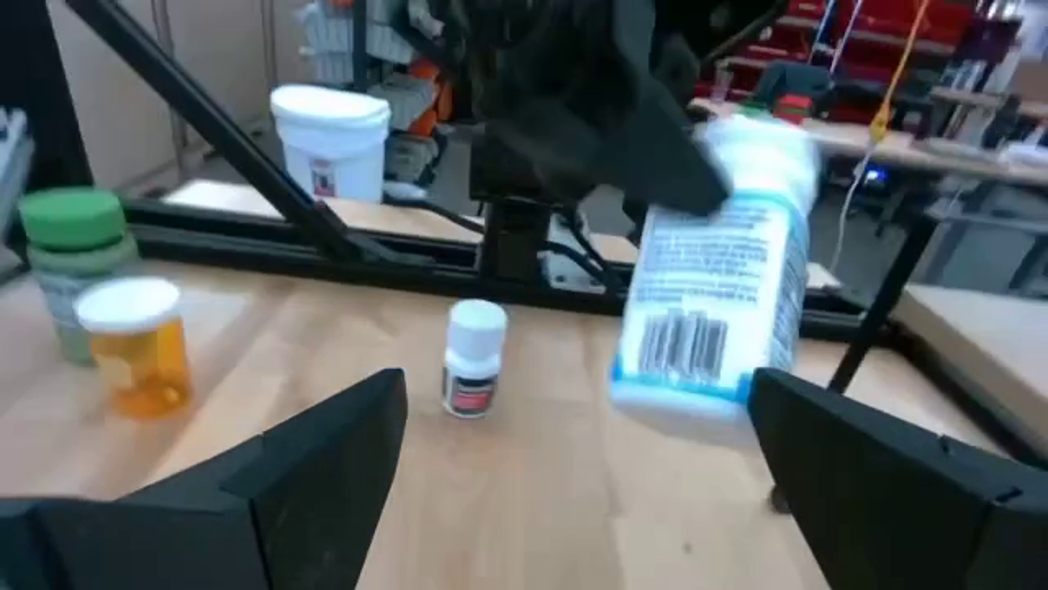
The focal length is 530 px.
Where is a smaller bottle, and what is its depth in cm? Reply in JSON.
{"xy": [478, 320], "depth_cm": 30.1}
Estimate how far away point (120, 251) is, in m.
0.302
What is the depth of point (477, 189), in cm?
41.5
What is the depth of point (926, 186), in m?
3.308
